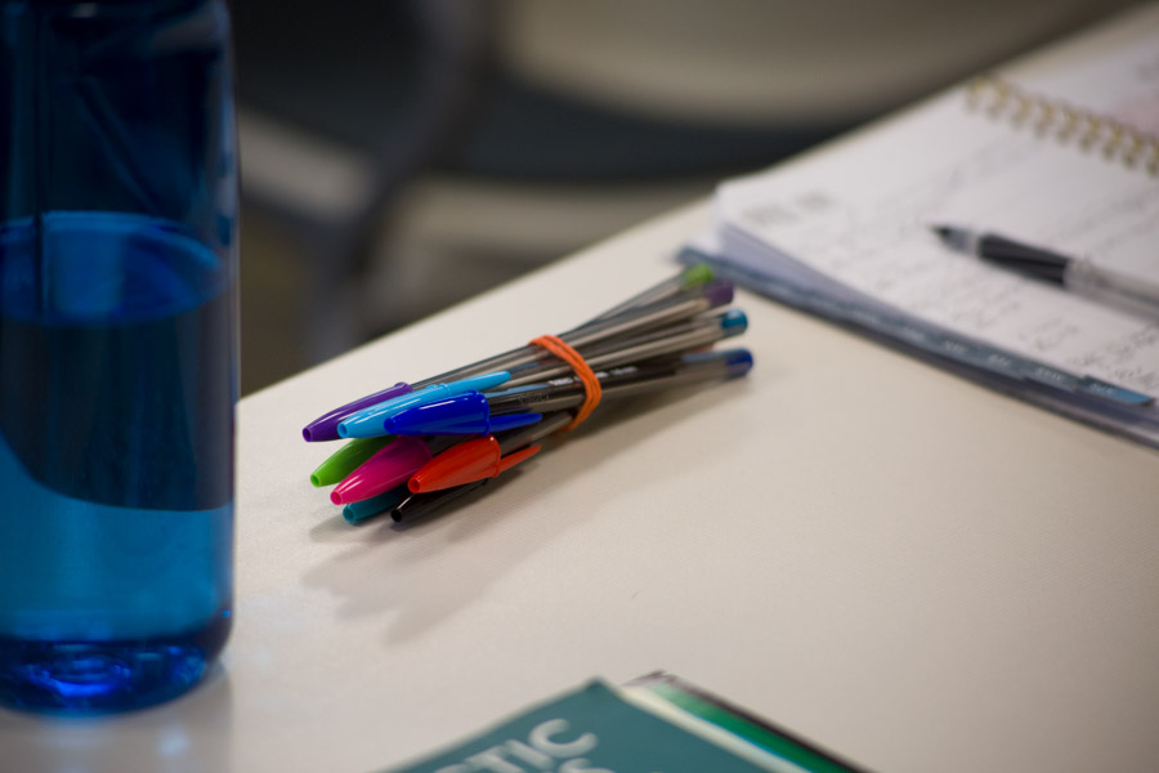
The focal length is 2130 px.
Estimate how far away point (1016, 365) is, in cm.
69.4
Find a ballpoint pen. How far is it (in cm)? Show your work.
Pixel: (576, 336)
Endpoints: (301, 433), (730, 286)
Apparent span = √((730 − 301)² + (433 − 286)²) = 453 px
Actual span ≈ 13.9 cm
Depth = focal length × actual span / apparent span = 2130 × 13.9 / 453 = 65.4 cm
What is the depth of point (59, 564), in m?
0.504
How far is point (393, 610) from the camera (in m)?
0.564
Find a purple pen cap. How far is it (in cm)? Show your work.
Pixel: (343, 411)
Endpoints: (303, 437), (408, 384)
Apparent span = √((408 − 303)² + (437 − 384)²) = 118 px
Actual span ≈ 3.2 cm
Depth = focal length × actual span / apparent span = 2130 × 3.2 / 118 = 57.8 cm
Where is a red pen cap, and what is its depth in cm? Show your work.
Pixel: (466, 465)
Endpoints: (407, 482), (541, 446)
Apparent span = √((541 − 407)² + (482 − 446)²) = 139 px
Actual span ≈ 3.9 cm
Depth = focal length × actual span / apparent span = 2130 × 3.9 / 139 = 59.8 cm
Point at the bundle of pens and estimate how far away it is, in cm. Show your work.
Pixel: (522, 397)
Endpoints: (313, 482), (742, 312)
Apparent span = √((742 − 313)² + (482 − 312)²) = 461 px
Actual span ≈ 13.3 cm
Depth = focal length × actual span / apparent span = 2130 × 13.3 / 461 = 61.5 cm
